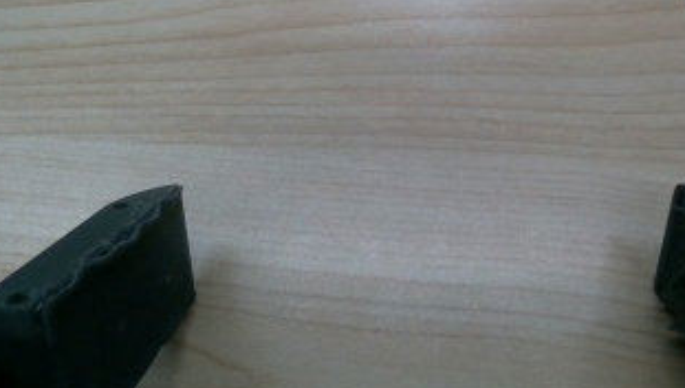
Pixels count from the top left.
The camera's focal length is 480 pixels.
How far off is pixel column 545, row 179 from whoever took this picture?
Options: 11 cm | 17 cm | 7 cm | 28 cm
11 cm
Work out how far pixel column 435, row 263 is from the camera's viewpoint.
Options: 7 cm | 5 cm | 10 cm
10 cm
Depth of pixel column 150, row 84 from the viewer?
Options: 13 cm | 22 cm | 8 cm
13 cm
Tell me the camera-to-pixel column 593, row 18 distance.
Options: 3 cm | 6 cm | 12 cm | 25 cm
12 cm
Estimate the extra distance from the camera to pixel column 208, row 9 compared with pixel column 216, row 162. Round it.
2 cm.
